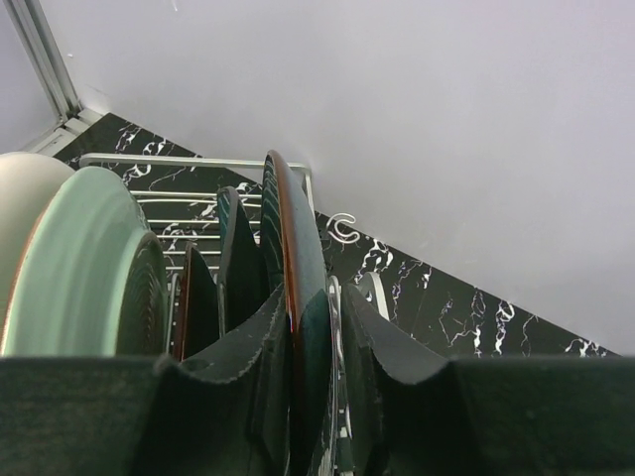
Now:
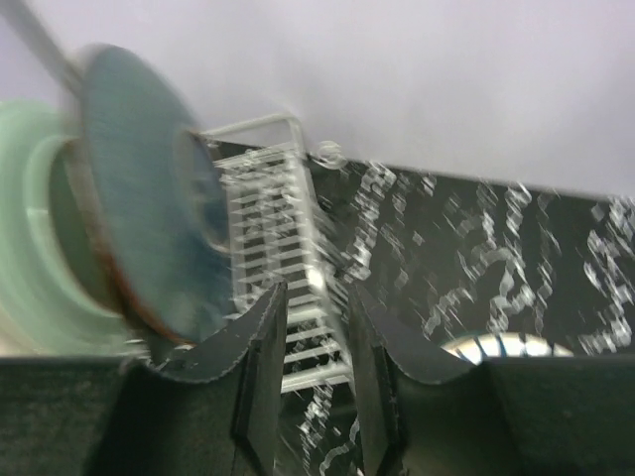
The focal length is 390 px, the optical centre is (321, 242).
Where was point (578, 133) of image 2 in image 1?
[584, 285]
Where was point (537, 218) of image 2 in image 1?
[521, 346]
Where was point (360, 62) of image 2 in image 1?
[418, 157]
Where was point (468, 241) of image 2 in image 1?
[461, 356]
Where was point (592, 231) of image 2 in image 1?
hidden
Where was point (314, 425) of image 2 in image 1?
out of view
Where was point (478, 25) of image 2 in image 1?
[553, 174]
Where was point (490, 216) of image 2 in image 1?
[482, 333]
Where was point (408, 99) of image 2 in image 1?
[446, 204]
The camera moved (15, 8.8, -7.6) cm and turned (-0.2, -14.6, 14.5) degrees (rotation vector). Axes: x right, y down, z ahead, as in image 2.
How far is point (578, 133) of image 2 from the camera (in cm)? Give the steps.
Match in image 1: (584, 285)
Lens distortion: small
Corrected for the turn = (584, 285) rotated by (0.2, 14.6, -14.5) degrees = (766, 195)
Shift in x = 766 - 578 = 188 px
Pixels from centre = 766 - 321 = 445 px
Depth = (focal length × move right - pixels from centre × move ahead) / shift = (390 × 15 - 445 × (-7.6)) / 188 = (5850 - (-3382)) / 188 = 9232 / 188 = 49.1 cm
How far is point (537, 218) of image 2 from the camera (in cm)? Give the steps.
Match in image 1: (521, 346)
Lens distortion: small
Corrected for the turn = (521, 346) rotated by (0.2, 14.6, -14.5) degrees = (694, 287)
Shift in x = 694 - 537 = 157 px
Pixels from centre = 694 - 321 = 373 px
Depth = (focal length × move right - pixels from centre × move ahead) / shift = (390 × 15 - 373 × (-7.6)) / 157 = (5850 - (-2834.8)) / 157 = 8684.8 / 157 = 55.3 cm
